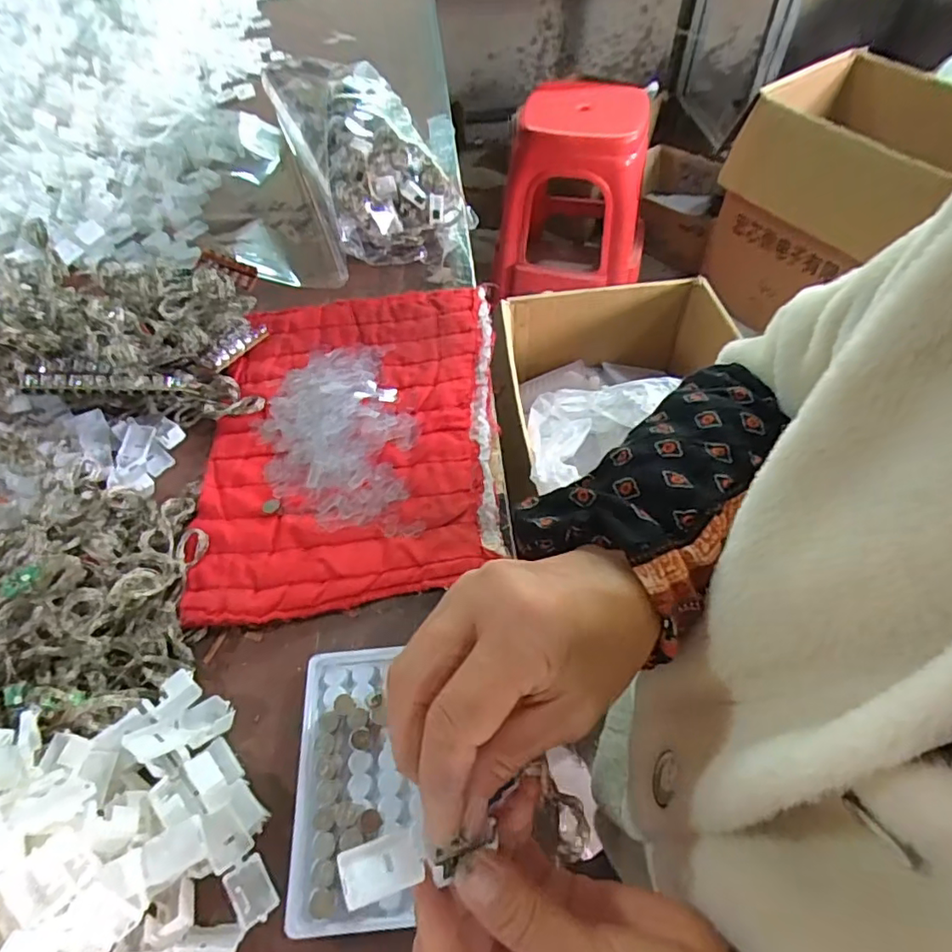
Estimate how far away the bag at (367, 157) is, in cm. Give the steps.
Edge pixels: (326, 61), (441, 285)
Actual size ≈ 27.5 cm
Size in the image = sqrt((441 - 326)^2 + (285 - 61)^2) = 252 px
Focal length ≈ 570 px
Depth = focal length * actual size / size in the image = 570 * 27.5 / 252 = 62.2 cm
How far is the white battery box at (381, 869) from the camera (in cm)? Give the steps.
Edge pixels: (340, 885), (424, 850)
Actual size ≈ 3.2 cm
Size in the image = sqrt((424 - 340)^2 + (885 - 850)^2) = 91 px
Depth = focal length * actual size / size in the image = 570 * 3.2 / 91 = 20.0 cm
